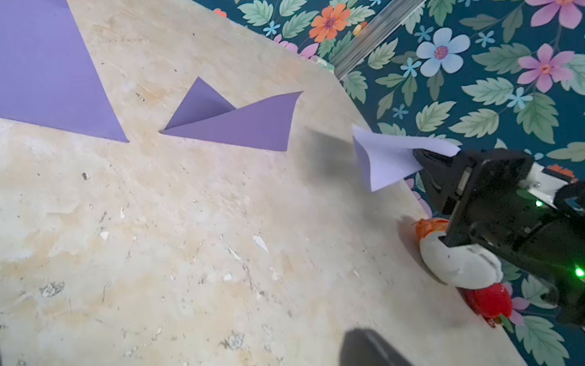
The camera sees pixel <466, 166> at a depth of 44.2 centimeters.
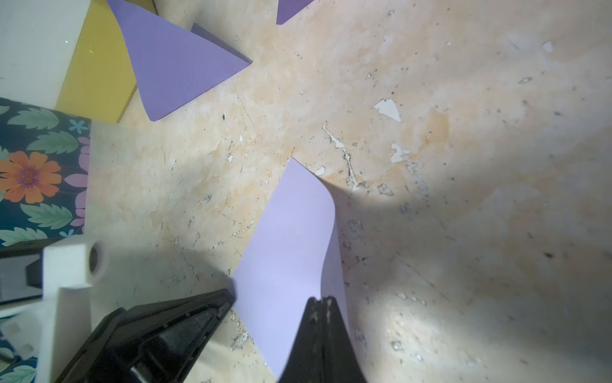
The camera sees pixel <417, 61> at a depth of 13.6 centimeters.
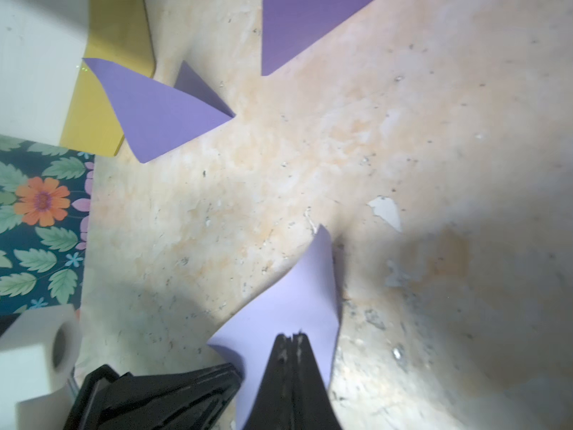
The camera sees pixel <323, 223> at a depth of 14.5 centimeters.
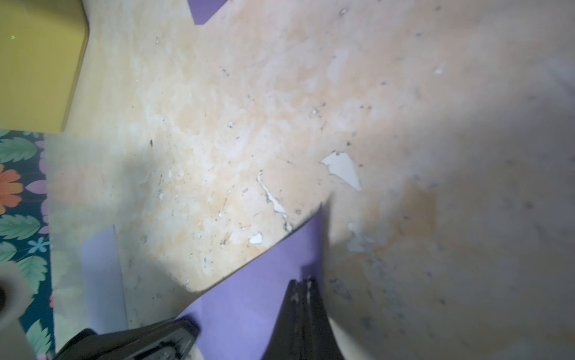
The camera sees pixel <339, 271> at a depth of 9.1 centimeters.
